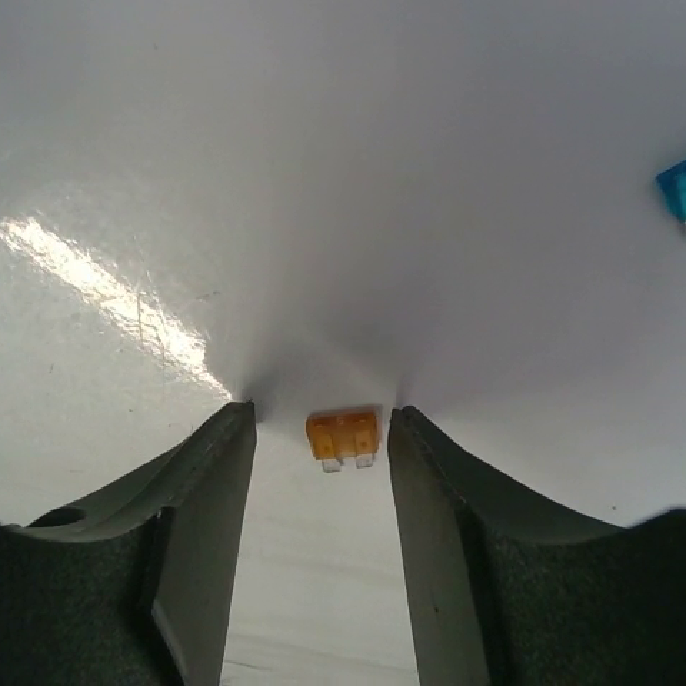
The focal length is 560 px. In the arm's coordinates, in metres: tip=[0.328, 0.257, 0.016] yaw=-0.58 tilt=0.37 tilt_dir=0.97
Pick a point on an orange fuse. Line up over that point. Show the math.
Orange fuse: at (345, 435)
Going straight down, the gripper lands at: (310, 414)
Error right in the image ≈ 0.010 m
Error up in the image ≈ -0.004 m
Image right, in the arm's axes = (cos(yaw), sin(yaw)) = (cos(-0.58), sin(-0.58)) = (0.836, -0.548)
Image up, in the arm's axes = (-sin(yaw), cos(yaw)) = (0.548, 0.836)
Move = error right × image right + error up × image up = 0.010 × (0.836, -0.548) + (-0.004) × (0.548, 0.836) = (0.006, -0.009) m
New position = tip + move = (0.328, 0.257) + (0.006, -0.009) = (0.334, 0.248) m
Length of the move = √(0.006² + (-0.009)²) = 0.011 m
Lined up already (within 0.02 m)? 0.011 < 0.02, so yes
